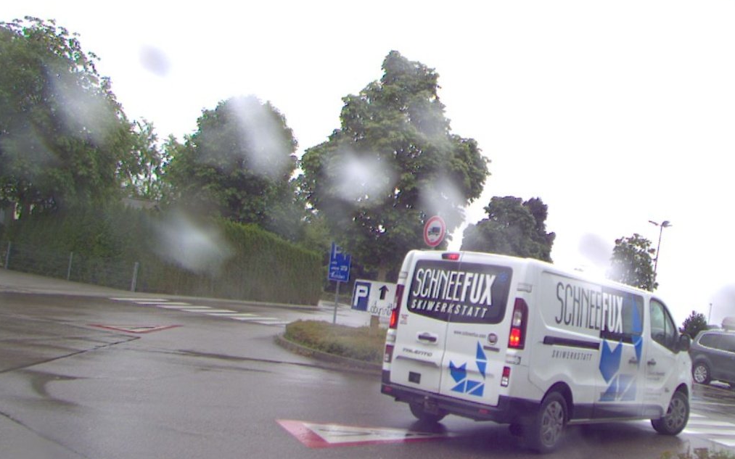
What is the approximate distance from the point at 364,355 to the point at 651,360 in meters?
6.13

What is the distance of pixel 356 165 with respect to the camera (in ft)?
49.6

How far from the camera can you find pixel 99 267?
87.4 ft

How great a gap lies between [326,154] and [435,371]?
945cm

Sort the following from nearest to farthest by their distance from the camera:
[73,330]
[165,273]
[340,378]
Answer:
[340,378] → [73,330] → [165,273]

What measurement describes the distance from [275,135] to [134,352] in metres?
32.0

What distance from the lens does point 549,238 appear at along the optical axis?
45701 millimetres

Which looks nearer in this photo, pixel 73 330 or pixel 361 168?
pixel 73 330

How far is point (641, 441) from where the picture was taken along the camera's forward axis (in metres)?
8.68

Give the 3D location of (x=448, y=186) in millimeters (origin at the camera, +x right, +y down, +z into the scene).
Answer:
(1762, -880, 15280)

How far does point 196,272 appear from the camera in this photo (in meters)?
29.6

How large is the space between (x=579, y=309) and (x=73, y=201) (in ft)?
78.1

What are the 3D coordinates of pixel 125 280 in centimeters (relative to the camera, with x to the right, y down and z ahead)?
(-819, 176, 2627)

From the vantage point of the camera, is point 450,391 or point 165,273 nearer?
point 450,391

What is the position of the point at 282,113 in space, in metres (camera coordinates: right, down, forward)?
(-4.79, -6.53, 44.32)

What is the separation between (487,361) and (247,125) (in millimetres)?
36888

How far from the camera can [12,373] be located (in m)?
8.94

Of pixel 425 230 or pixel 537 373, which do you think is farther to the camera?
pixel 425 230

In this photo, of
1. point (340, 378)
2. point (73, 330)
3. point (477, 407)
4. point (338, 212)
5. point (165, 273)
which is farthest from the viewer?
point (165, 273)

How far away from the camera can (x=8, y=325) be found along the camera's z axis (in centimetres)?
1370

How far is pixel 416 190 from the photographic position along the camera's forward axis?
14885 millimetres

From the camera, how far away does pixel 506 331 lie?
6837 millimetres

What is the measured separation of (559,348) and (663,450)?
2390 millimetres
